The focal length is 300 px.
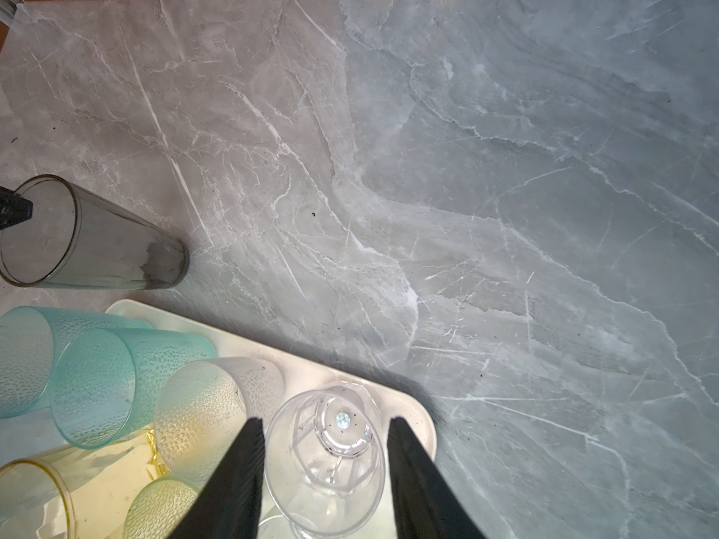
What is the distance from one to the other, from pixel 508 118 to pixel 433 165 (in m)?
0.084

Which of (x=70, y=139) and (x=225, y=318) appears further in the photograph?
(x=70, y=139)

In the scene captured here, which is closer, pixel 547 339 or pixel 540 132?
pixel 547 339

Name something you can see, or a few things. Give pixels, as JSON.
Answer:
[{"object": "clear glass", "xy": [330, 448]}]

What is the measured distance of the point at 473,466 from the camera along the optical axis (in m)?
0.275

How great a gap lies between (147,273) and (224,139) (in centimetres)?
17.8

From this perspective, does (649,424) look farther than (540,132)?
No

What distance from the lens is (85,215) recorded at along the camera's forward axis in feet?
0.675

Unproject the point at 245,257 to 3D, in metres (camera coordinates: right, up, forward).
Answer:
(-0.131, 0.013, 0.331)

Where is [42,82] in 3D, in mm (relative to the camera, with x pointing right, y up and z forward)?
(-499, 275, 419)

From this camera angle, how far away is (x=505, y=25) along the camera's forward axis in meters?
0.330

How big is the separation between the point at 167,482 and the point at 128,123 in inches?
16.44

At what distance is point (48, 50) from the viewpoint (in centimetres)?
42.8

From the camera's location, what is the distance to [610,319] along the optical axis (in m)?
0.279

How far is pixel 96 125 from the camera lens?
391mm

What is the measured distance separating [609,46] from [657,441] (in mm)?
332

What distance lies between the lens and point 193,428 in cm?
20.7

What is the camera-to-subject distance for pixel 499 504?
0.883 ft
